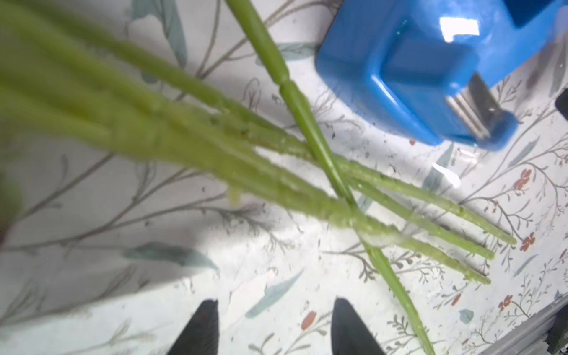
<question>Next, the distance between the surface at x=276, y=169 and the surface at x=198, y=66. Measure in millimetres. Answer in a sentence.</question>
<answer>The straight-line distance between the surface at x=276, y=169 and the surface at x=198, y=66 is 40 mm.</answer>
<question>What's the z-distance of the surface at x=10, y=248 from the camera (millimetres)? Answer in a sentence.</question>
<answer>Seen from the camera, the surface at x=10, y=248 lies at a depth of 75 mm.</answer>
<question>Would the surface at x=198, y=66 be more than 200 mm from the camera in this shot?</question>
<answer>No</answer>
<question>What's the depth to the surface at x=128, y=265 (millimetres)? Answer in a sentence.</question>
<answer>The surface at x=128, y=265 appears at a camera distance of 90 mm.</answer>
